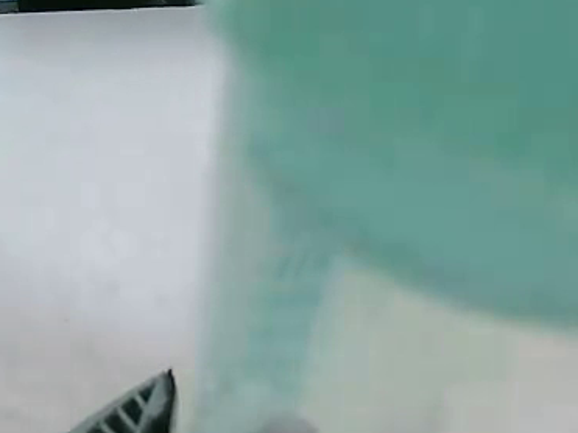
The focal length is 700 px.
### What distance is the surface at column 97, row 119 from the camera at? Give it in m. Just the number.
0.370

### Work out how far the surface at column 21, row 77 is from the camera's viewpoint. Give it in m. Just the number.
0.390

### Distance from camera: which is greater, the surface at column 77, row 2 or the surface at column 70, row 153?
surface at column 77, row 2

### Tell me the distance from the viewpoint to the surface at column 75, row 125. Give it in m. Just the number.
0.364

### Quick one: depth of the surface at column 203, row 103? Give it in m. Just the number.
0.386

### depth from camera for the surface at column 77, row 161
Give it in m. Just the number.
0.344

